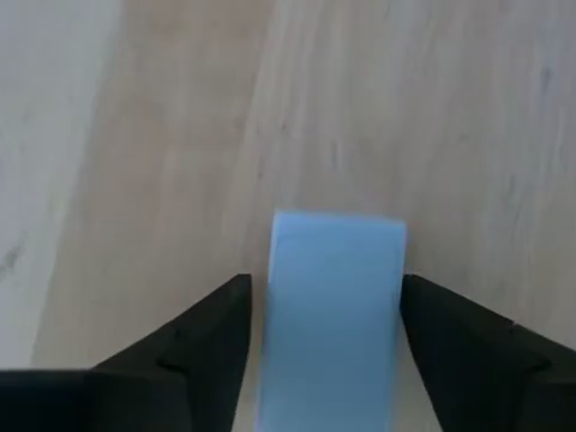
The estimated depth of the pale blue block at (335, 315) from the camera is 0.096 m.
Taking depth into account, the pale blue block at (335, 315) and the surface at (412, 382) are 0.035 m apart.
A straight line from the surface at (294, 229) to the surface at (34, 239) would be 0.081 m long.
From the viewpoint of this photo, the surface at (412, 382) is 0.109 m away.
